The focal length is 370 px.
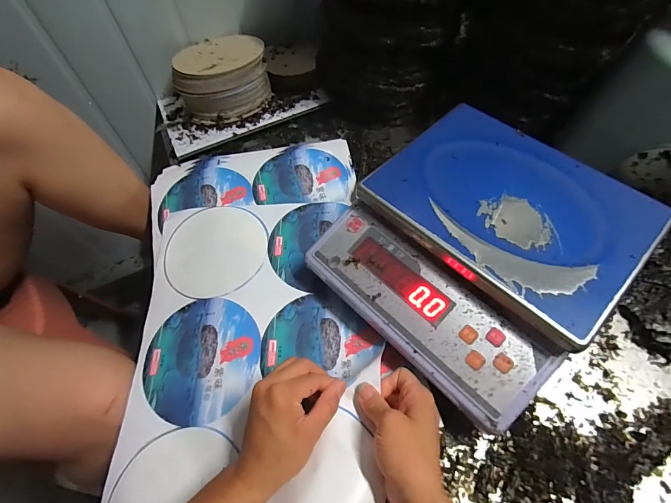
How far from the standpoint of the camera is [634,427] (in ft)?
1.26

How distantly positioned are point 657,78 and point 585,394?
397mm

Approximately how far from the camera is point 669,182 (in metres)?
0.57

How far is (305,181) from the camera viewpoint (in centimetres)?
58.0

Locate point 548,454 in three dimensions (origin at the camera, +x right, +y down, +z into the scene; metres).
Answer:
(0.212, 0.202, 0.366)

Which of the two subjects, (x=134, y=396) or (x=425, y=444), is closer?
(x=425, y=444)

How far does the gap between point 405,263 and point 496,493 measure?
24.1 cm

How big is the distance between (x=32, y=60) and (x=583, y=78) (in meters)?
0.83

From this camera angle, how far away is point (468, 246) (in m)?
0.38

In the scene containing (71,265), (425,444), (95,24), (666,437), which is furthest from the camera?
(71,265)

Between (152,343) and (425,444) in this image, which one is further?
(152,343)

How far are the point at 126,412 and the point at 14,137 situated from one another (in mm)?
330

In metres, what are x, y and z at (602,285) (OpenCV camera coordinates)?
(0.252, 0.033, 0.347)

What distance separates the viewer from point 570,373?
1.358 feet

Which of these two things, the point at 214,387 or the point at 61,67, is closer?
the point at 214,387

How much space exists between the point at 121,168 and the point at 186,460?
400 mm

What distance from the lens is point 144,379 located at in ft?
1.48

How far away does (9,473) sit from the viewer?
0.93 m

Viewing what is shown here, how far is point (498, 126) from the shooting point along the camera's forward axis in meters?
0.47

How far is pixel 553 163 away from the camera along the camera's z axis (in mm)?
432

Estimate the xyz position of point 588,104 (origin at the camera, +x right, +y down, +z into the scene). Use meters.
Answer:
(0.362, -0.210, 0.526)

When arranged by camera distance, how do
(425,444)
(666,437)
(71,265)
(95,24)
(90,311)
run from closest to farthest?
(425,444) → (666,437) → (95,24) → (71,265) → (90,311)

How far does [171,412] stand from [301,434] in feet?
0.63
